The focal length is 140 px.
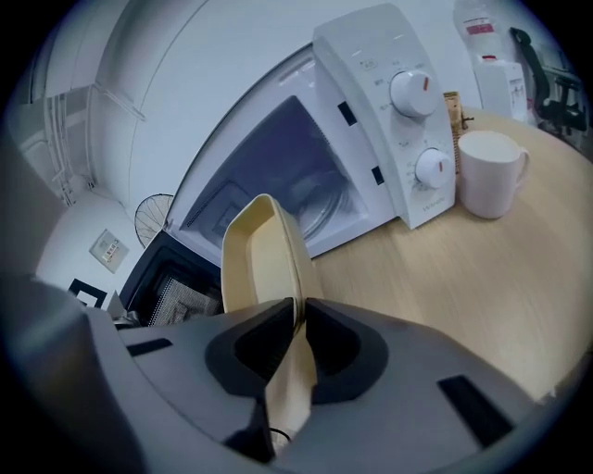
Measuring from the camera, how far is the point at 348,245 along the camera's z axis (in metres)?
0.247

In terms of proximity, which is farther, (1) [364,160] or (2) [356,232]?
(2) [356,232]

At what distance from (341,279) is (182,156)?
293 mm

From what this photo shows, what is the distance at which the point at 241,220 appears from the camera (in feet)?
0.674

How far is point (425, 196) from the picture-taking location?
5.27 inches

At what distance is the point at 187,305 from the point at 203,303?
0.107 ft

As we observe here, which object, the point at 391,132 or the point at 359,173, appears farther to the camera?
the point at 359,173

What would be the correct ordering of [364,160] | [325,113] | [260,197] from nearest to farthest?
[325,113]
[364,160]
[260,197]

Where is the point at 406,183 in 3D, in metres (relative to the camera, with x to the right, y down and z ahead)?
(0.118, -0.055, 0.126)

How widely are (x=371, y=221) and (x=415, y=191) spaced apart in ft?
0.273

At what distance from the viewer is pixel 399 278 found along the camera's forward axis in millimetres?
165

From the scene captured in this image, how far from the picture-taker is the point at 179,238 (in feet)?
0.741

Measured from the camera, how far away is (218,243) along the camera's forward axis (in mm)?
307

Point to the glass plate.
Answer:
[325, 209]

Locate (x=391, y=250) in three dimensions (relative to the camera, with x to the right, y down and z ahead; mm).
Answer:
(144, 25, 193)

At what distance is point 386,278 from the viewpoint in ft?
0.582

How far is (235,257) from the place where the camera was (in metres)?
0.204

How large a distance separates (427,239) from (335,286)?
161mm
